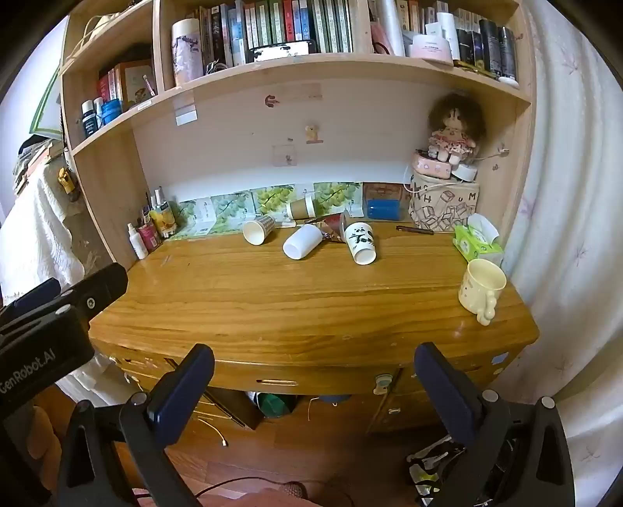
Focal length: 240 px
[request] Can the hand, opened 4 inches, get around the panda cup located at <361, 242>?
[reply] yep
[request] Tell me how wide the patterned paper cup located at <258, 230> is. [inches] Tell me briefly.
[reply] 3.6 inches or so.
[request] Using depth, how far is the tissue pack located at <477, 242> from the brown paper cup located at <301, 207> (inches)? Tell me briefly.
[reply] Best guess: 19.6 inches.
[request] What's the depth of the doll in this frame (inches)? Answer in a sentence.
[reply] It's roughly 19.2 inches from the lens.
